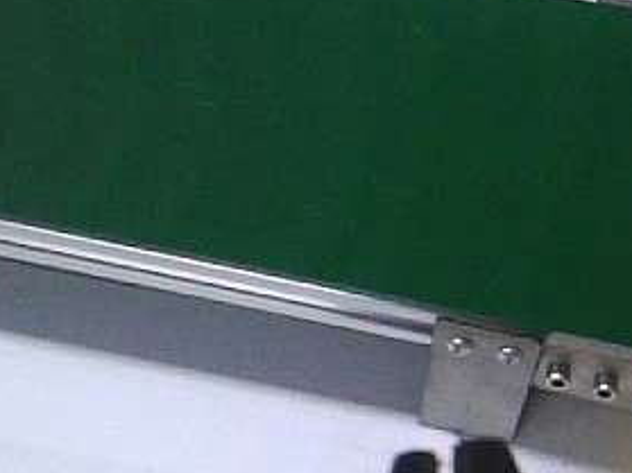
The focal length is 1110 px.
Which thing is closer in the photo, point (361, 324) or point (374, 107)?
point (361, 324)

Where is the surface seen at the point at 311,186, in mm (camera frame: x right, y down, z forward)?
(-1, -16, 358)

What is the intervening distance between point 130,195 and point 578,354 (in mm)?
146

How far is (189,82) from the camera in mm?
383

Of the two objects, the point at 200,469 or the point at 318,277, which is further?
the point at 200,469

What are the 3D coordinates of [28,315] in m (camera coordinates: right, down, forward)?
(-0.101, 0.028, 0.412)

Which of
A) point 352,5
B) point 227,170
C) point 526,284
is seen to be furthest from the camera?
point 352,5

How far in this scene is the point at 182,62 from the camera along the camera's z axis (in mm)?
388

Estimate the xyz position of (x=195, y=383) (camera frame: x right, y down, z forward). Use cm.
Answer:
(-4.1, 5.1, 39.7)

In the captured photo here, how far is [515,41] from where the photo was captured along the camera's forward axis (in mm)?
397

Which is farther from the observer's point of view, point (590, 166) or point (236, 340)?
point (236, 340)

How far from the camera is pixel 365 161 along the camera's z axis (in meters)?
0.365

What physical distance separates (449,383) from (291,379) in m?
0.066

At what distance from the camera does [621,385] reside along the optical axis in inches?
12.99

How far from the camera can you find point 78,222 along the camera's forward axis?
1.145 ft

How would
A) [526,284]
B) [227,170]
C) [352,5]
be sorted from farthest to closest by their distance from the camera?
[352,5] > [227,170] > [526,284]

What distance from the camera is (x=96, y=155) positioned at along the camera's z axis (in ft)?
1.194

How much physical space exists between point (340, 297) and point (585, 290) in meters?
0.075

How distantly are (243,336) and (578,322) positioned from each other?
0.131 meters

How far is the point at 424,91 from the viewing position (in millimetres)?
383

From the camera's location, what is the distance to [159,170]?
1.184ft

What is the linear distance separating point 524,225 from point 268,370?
0.109 m

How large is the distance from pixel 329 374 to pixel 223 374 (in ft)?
0.122
